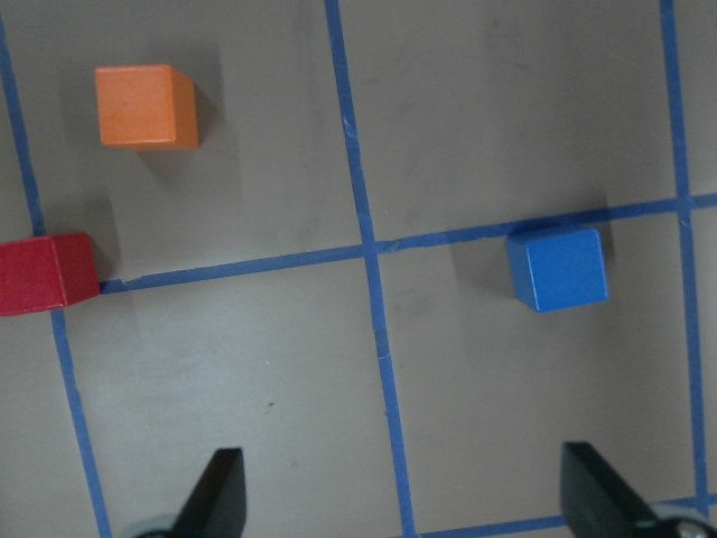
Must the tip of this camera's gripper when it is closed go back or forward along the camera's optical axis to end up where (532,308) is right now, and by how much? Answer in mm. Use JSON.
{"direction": "forward", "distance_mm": 202}

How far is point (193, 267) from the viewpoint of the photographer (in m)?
0.398

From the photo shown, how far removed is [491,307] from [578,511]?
0.272 metres

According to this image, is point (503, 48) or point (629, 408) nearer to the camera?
point (503, 48)

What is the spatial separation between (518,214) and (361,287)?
0.130 meters

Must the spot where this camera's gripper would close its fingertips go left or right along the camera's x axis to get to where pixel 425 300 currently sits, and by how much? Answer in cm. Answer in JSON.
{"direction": "right", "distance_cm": 3.8}

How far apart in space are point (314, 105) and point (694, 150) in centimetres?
28.3

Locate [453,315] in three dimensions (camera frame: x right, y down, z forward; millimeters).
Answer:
(71, 36, 401)

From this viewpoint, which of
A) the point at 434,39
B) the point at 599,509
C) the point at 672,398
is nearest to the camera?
the point at 599,509

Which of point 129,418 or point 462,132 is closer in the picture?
point 462,132

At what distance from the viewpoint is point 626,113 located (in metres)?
0.381

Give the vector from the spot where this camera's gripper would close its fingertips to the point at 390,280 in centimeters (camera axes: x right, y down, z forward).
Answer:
(1.1, -4.9, 23.8)

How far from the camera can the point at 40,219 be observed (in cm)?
39.4

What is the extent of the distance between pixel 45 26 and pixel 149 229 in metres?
0.162

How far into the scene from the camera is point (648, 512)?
111 mm

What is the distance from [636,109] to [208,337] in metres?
0.364

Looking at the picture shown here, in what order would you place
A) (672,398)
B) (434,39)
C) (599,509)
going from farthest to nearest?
1. (672,398)
2. (434,39)
3. (599,509)

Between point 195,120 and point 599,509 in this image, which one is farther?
point 195,120

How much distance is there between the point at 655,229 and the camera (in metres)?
0.392

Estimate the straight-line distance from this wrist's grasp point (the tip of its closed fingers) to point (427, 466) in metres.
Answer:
0.279

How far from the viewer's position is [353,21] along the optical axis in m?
0.374

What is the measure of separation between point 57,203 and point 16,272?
0.068m

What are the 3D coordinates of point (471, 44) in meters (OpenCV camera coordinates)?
(0.079, -0.162, 0.376)

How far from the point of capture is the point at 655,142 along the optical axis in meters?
0.384

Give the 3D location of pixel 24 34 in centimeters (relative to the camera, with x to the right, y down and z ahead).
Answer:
(-24.5, -17.1, 37.5)

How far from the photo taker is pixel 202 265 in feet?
1.303

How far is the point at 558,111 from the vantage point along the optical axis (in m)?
0.381
